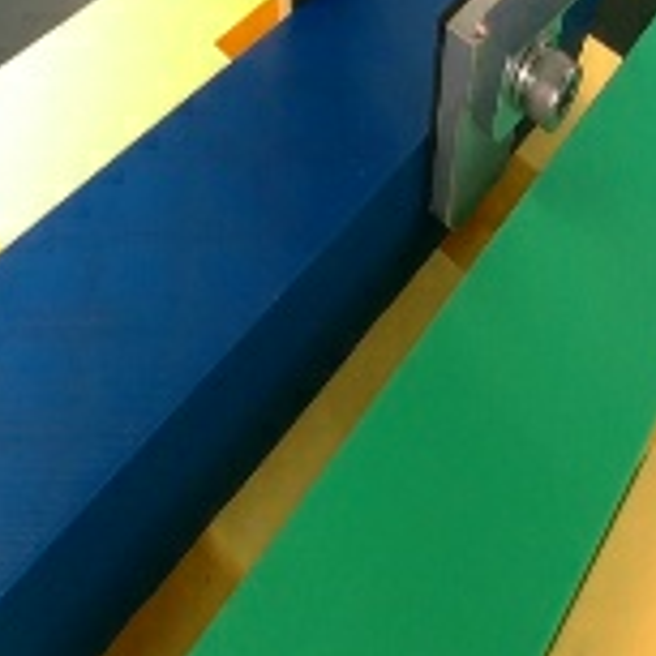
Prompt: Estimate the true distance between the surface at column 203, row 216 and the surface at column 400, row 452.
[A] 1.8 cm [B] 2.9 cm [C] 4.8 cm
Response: [C] 4.8 cm

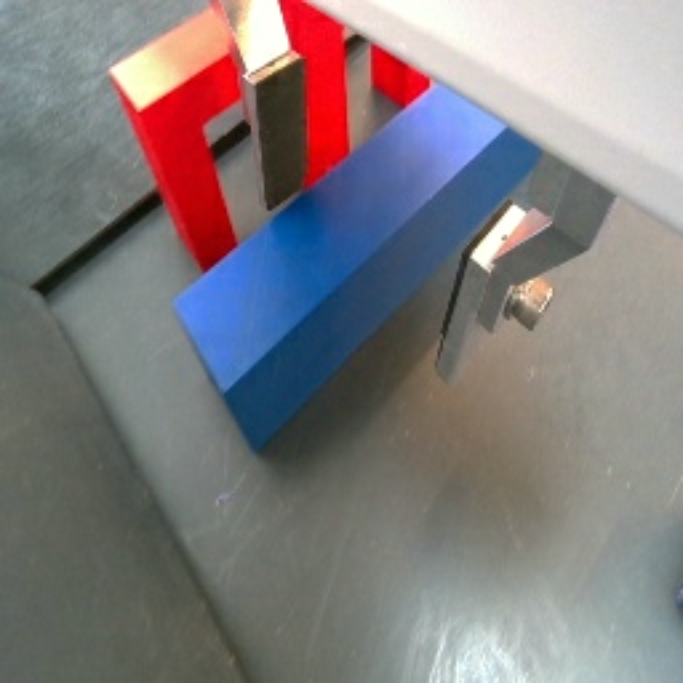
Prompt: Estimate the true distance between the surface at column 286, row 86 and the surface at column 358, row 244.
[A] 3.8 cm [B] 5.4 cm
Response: [B] 5.4 cm

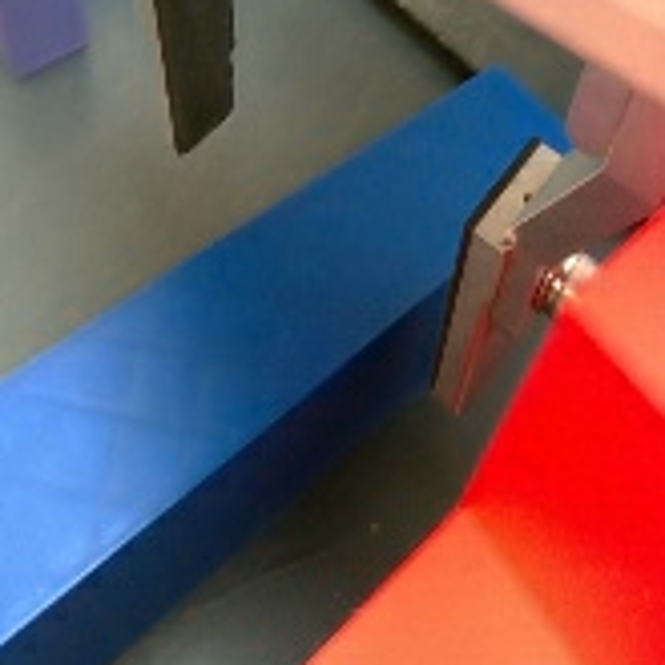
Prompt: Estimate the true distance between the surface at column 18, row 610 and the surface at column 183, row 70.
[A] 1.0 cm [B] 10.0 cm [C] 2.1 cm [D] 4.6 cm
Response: [B] 10.0 cm

